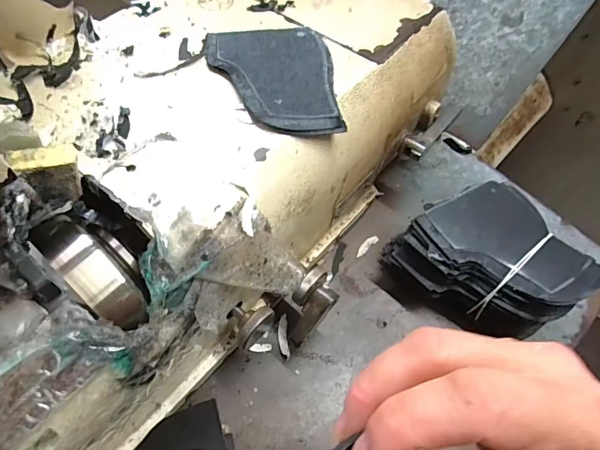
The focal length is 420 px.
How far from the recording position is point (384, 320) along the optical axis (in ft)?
1.23

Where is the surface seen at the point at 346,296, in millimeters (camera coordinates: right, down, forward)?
(41, 64, 382)

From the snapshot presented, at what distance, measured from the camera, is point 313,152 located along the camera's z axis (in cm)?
29.9

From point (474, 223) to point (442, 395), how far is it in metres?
0.25

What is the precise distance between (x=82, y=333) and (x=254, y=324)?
11.9cm

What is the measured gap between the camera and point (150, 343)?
0.23 metres

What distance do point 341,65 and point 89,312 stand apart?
0.828ft

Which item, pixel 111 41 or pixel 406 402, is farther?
pixel 111 41

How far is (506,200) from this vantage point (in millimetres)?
368

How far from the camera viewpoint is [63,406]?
20.7 centimetres

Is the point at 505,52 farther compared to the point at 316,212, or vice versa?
the point at 505,52

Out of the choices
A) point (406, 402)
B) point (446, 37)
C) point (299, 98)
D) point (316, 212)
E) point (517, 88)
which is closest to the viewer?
point (406, 402)

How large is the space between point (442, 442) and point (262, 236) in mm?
167

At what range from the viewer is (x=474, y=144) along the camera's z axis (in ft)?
1.59

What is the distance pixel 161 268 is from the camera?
0.798 ft

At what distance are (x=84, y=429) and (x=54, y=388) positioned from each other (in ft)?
0.13

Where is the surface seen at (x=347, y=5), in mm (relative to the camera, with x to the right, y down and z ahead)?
(41, -196, 377)

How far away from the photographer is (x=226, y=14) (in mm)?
358

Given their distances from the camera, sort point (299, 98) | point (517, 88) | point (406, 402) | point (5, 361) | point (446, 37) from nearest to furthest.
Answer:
point (406, 402) → point (5, 361) → point (299, 98) → point (446, 37) → point (517, 88)

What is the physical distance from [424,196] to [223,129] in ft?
0.78

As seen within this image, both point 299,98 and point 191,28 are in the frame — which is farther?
point 191,28

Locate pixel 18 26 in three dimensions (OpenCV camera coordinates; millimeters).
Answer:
(-211, -148, 297)

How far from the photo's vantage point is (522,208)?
36.8 cm
